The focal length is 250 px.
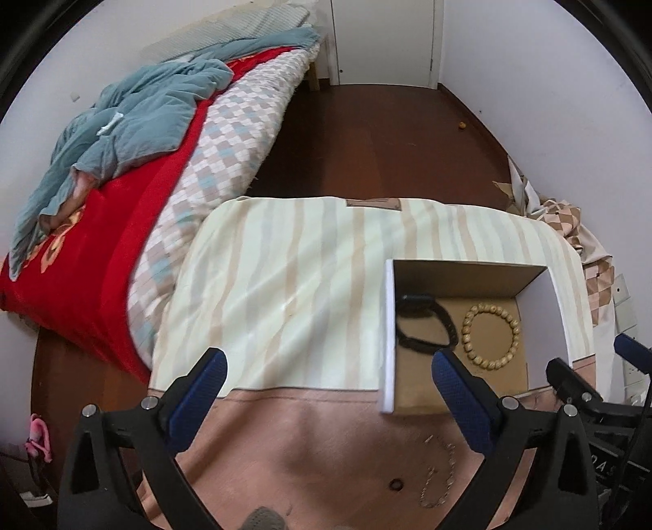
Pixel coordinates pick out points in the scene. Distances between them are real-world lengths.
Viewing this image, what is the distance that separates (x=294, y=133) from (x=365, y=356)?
1386 mm

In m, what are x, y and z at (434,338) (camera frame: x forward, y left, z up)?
(0.230, -0.107, -0.063)

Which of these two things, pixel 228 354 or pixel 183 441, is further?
pixel 228 354

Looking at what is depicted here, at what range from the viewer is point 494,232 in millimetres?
285

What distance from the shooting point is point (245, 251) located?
0.986 ft

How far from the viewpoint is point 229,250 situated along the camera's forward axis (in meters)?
0.302

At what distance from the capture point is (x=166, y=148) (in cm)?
37.5

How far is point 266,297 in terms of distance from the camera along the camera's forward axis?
0.863ft

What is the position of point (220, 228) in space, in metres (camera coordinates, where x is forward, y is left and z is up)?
(0.314, 0.147, 0.065)

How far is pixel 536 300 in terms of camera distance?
0.196 m

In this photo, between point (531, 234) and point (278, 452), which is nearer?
point (278, 452)

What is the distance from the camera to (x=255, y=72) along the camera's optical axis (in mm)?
693

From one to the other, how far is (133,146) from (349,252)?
0.519 metres

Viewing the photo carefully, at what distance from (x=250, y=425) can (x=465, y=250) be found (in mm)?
310

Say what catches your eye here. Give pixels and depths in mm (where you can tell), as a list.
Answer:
- small ring [395,484]
- black wristband [424,321]: 240 mm
- wooden bead bracelet [491,336]
- striped cloth [294,277]: 272 mm
- open cardboard box [388,326]: 173 mm
- thin beaded chain [452,464]

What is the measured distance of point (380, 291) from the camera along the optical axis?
25.5 centimetres

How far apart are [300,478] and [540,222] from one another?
473mm

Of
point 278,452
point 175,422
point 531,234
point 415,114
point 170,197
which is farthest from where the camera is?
point 415,114
